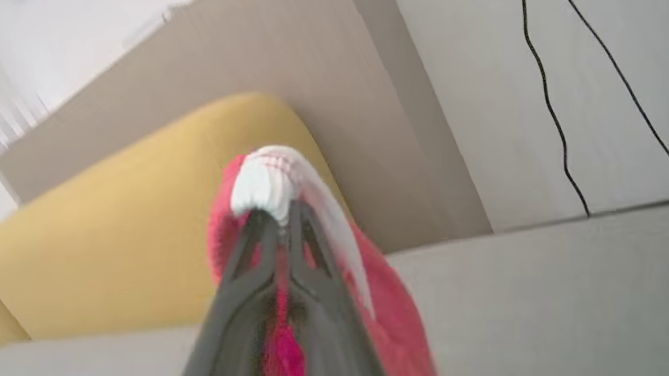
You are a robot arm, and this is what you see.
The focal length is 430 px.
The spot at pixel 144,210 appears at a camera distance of 29.7 inches.
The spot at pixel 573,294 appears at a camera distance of 16.7 inches.
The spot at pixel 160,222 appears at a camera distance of 29.4 inches.
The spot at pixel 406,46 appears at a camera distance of 38.1 inches.
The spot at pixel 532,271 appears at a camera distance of 18.8 inches.
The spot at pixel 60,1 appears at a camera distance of 52.7 inches.
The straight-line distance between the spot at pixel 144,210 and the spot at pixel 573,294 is 25.9 inches.
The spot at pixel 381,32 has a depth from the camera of 33.7 inches.
